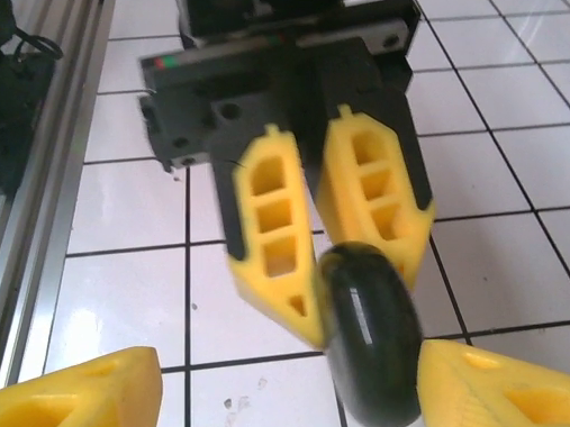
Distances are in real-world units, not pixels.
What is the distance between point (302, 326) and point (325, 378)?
19.7cm

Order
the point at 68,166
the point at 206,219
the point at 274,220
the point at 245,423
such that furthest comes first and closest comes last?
the point at 68,166
the point at 206,219
the point at 245,423
the point at 274,220

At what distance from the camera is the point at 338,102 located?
13.4 cm

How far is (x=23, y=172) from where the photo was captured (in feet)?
1.33

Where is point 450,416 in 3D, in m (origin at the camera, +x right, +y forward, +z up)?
(0.029, 0.078, -0.035)

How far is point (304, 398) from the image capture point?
11.70 inches

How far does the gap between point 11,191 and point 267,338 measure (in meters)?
0.27

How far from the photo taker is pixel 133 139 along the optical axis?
43.0 centimetres

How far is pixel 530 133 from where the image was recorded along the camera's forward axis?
0.45 m

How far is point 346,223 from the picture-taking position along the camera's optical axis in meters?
0.14

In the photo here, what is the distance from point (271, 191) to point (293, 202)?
1.2 cm

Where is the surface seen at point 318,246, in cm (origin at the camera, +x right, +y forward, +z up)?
(2.7, 36.4, -2.7)

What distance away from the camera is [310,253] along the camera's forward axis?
0.13 meters

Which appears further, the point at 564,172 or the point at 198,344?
the point at 564,172

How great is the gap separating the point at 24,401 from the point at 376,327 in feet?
0.23

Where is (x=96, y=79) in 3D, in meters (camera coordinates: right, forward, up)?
(-0.209, 0.481, 0.148)

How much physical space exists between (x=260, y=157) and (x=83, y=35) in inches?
20.15

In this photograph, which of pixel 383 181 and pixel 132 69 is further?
pixel 132 69

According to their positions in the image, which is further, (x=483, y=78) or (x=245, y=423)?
(x=483, y=78)

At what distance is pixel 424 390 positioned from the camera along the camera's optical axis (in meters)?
0.09

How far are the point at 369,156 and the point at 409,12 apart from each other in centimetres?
5.4

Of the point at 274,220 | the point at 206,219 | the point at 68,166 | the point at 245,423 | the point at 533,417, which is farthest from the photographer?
the point at 68,166

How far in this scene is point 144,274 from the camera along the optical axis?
13.64 inches
